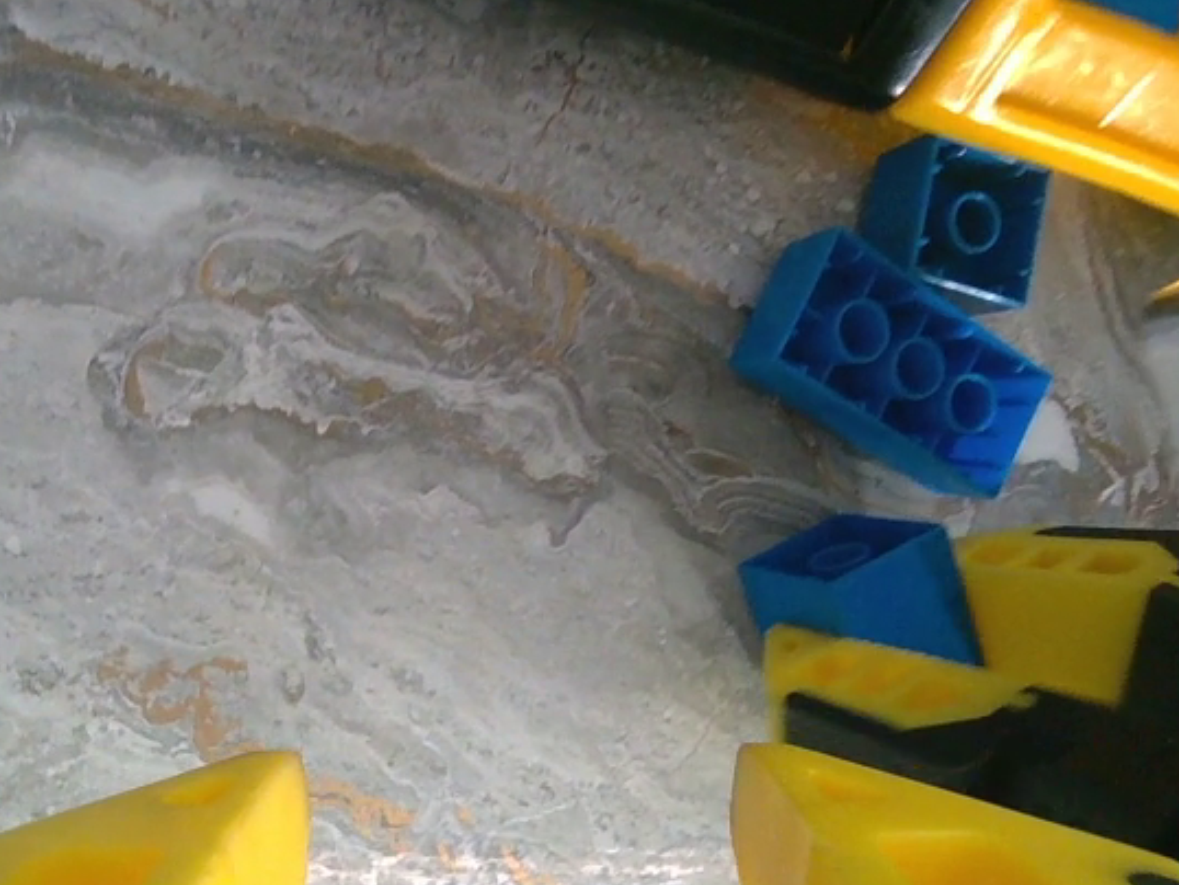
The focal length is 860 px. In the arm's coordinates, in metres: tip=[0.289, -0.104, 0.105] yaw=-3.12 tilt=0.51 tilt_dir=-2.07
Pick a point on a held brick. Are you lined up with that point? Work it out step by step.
Held brick: at (862, 583)
Where the gripper would land: (400, 634)
Gap right in the image: about 0.089 m
Gap up in the image: about 0.011 m
Image right, in the arm's axes = (cos(yaw), sin(yaw)) = (cos(-3.12), sin(-3.12)) = (-1.000, -0.022)
Image up, in the arm's axes = (-sin(yaw), cos(yaw)) = (0.022, -1.000)
Move = gap right * image right + gap up * image up = 0.089 * (-1.000, -0.022) + 0.011 * (0.022, -1.000) = (-0.089, -0.013) m
New position = tip + move = (0.289, -0.104) + (-0.089, -0.013) = (0.200, -0.117) m
Length of the move = sqrt((-0.089)^2 + (-0.013)^2) = 0.090 m
Lined up (within 0.02 m)? 0.090 >= 0.02, so no
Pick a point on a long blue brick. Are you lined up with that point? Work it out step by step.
Long blue brick: at (895, 362)
Where the gripper would land: (400, 634)
Gap right in the image: about 0.101 m
Gap up in the image: about 0.057 m
Image right, in the arm's axes = (cos(yaw), sin(yaw)) = (cos(-3.12), sin(-3.12)) = (-1.000, -0.022)
Image up, in the arm's axes = (-sin(yaw), cos(yaw)) = (0.022, -1.000)
Move = gap right * image right + gap up * image up = 0.101 * (-1.000, -0.022) + 0.057 * (0.022, -1.000) = (-0.100, -0.059) m
New position = tip + move = (0.289, -0.104) + (-0.100, -0.059) = (0.189, -0.163) m
Length of the move = sqrt((-0.100)^2 + (-0.059)^2) = 0.116 m
Lined up (within 0.02 m)? 0.116 >= 0.02, so no
